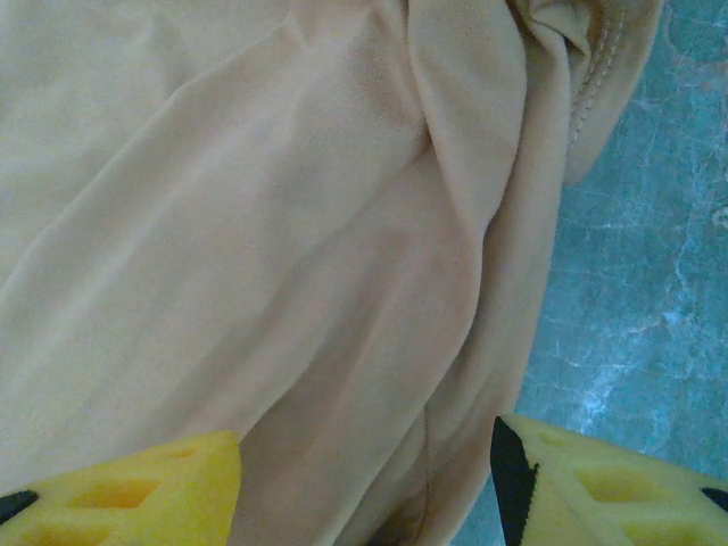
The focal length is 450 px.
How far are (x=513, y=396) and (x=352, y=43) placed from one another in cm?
10.5

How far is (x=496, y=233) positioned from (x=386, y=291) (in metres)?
0.034

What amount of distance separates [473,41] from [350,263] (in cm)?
6.4

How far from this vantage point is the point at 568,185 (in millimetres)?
139

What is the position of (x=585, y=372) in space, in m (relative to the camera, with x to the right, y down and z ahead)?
(0.068, 0.030, 0.134)

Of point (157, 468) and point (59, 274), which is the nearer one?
point (157, 468)

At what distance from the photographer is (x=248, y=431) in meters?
0.112

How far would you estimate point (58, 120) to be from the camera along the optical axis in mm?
151

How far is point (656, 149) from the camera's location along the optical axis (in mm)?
139

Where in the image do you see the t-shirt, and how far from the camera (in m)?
(284, 228), 0.111 m

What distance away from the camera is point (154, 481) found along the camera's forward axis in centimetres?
6.6

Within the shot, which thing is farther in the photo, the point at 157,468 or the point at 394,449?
the point at 394,449

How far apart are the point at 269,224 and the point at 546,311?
0.087m

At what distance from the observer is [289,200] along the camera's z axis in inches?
4.39

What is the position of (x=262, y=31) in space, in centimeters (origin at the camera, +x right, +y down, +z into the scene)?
(-3.2, -8.1, 14.8)

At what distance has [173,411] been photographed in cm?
10.9

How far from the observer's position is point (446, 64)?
0.365 feet
